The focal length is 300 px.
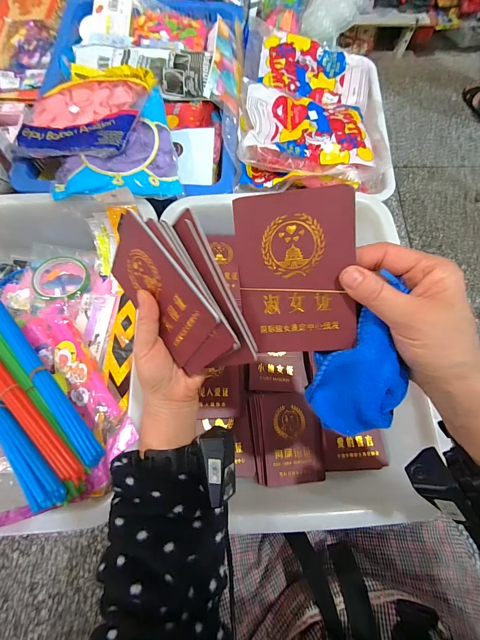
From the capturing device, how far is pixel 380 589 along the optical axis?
37.2 cm

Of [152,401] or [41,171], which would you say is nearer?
[152,401]

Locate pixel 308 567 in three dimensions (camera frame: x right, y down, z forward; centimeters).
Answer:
(9.1, 32.5, 39.9)

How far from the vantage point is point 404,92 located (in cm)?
145.3

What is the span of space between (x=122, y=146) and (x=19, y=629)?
124.1 cm

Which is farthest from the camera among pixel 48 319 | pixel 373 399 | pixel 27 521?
pixel 48 319

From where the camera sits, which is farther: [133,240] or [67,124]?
[67,124]

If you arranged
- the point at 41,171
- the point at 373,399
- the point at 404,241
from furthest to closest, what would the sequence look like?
the point at 404,241, the point at 41,171, the point at 373,399

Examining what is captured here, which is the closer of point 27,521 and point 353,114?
point 27,521

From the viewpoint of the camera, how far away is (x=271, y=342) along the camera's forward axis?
0.794 ft

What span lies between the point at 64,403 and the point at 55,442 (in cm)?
5.1

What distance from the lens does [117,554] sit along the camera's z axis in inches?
10.69

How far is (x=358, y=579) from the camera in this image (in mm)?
383

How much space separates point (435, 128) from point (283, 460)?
1.65 metres

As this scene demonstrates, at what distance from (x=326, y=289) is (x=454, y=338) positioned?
0.09m

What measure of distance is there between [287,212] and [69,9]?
0.79 meters

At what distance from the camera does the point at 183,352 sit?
0.917 ft

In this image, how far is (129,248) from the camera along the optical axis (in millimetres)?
268

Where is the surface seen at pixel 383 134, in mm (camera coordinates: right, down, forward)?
(259, -335, 546)

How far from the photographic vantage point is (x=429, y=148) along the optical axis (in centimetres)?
134.8

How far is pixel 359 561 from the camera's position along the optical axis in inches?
17.92

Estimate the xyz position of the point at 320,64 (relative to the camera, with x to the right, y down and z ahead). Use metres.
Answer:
(0.158, -0.497, 0.590)

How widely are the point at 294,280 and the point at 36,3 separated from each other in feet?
3.44
